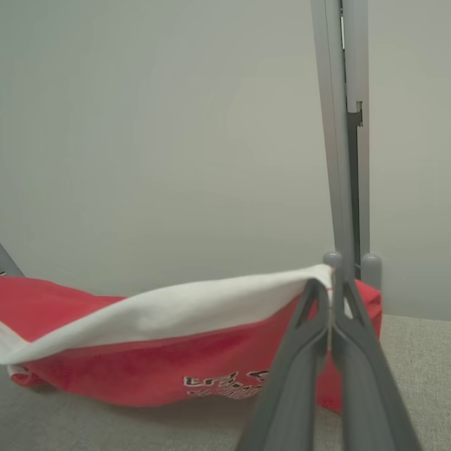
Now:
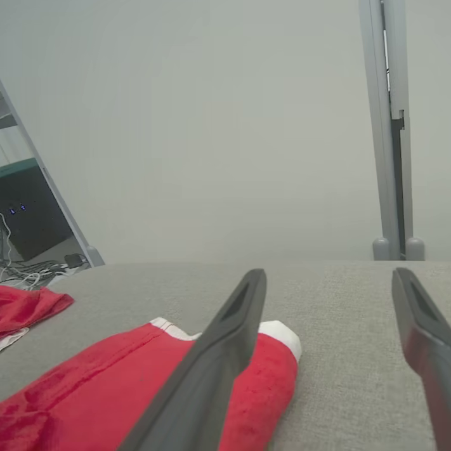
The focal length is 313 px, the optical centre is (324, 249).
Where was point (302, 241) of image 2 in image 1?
[241, 249]
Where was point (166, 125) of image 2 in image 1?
[64, 98]
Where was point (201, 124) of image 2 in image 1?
[107, 99]
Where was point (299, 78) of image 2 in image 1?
[229, 49]
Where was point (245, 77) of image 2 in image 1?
[160, 41]
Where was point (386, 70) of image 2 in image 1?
[342, 48]
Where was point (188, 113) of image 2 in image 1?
[90, 83]
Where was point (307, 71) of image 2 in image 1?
[240, 40]
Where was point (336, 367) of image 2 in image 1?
out of view
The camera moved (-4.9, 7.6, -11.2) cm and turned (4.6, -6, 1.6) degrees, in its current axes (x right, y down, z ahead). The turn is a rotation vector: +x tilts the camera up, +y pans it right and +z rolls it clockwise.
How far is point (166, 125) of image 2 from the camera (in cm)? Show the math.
Match in image 1: (64, 98)
Lens distortion: too large to triangulate
Depth by eye: about 73.7 cm
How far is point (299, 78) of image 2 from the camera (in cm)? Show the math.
Match in image 1: (229, 49)
Lens distortion: small
Without the rotation = (229, 49) rotated by (-4.6, 6, -1.6) degrees = (262, 89)
Parallax in x = 262 - 299 = -37 px
Pixels from centre = 262 - 324 = -62 px
Depth = (focal length * move right - pixels from centre * move ahead) / parallax = (313 * (-4.9) - (-62) * (-11.2)) / (-37) = (-1533.7 - 694.4) / (-37) = -2228.1 / (-37) = 60.2 cm
